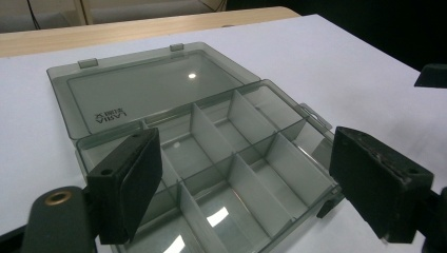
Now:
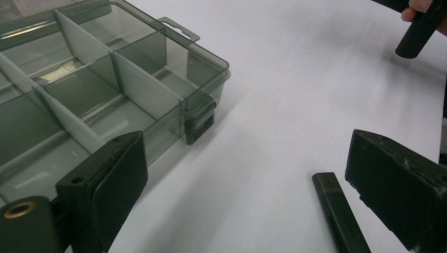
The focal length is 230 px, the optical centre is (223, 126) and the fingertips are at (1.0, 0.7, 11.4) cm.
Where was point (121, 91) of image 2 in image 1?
[264, 156]
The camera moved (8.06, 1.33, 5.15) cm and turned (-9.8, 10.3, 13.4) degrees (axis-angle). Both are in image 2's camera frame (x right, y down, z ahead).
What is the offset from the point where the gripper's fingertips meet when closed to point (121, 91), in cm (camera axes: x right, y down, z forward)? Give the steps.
Match in image 1: (264, 156)
Lens distortion: small
With the camera's turn undone = (264, 156) rotated by (9.8, -10.3, -13.4) degrees = (224, 111)
Parallax in x = 224 - 121 = 103 px
Pixels from centre = 224 - 223 = 1 px
Depth = (focal length · move right - pixels from centre · move ahead) / parallax = (230 · 8.06 - 1 · 5.15) / 103 = (1853.8 - 5.15) / 103 = 1848.65 / 103 = 17.9 cm
Right of the camera = (x - centre x) · depth / focal length = (121 - 223) · 17.9 / 230 = -7.9 cm
Down from the camera = (y - centre y) · depth / focal length = (91 - 126) · 17.9 / 230 = -2.7 cm
Offset = (right, down, depth) - fingertips = (-7.9, -2.7, 17.9) - (1.0, 0.7, 11.4) = (-8.9, -3.4, 6.5) cm
Between the fingers? no
